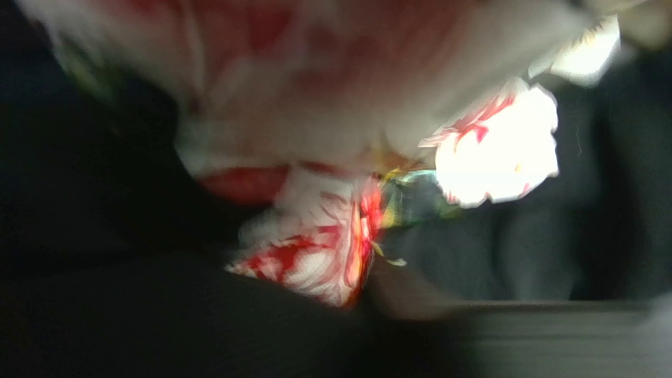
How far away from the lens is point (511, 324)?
3.3 centimetres

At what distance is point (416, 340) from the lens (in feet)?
0.144

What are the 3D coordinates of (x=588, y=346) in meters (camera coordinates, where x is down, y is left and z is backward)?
(0.014, -0.023, -0.031)

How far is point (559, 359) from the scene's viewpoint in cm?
3.1

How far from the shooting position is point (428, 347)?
39 millimetres

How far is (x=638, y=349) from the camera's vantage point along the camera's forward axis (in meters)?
0.034

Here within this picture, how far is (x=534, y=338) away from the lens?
0.105 feet

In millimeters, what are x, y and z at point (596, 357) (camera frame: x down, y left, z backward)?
(15, -23, -31)

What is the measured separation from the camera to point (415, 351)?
4.5 cm

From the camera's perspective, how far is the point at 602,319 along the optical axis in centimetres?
3.4

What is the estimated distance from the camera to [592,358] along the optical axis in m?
0.031

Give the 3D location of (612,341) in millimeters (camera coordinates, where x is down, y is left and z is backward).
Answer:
(14, -26, -32)
